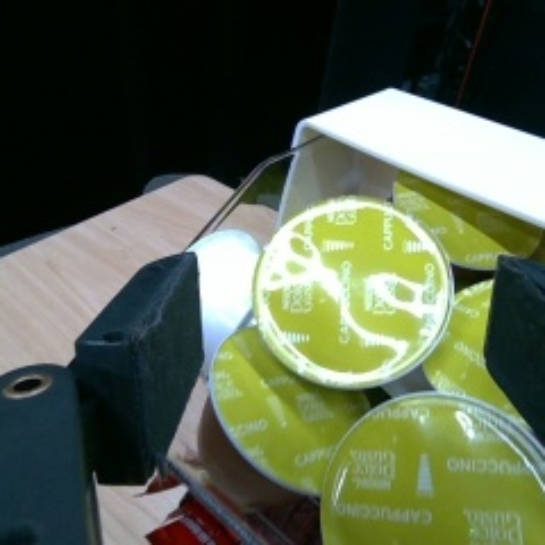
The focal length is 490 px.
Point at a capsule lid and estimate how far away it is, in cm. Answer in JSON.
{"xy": [443, 478], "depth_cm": 10.6}
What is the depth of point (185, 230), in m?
0.545
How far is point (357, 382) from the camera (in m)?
0.122
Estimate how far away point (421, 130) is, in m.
0.185
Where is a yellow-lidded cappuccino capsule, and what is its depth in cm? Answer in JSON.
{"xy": [353, 275], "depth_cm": 13.1}
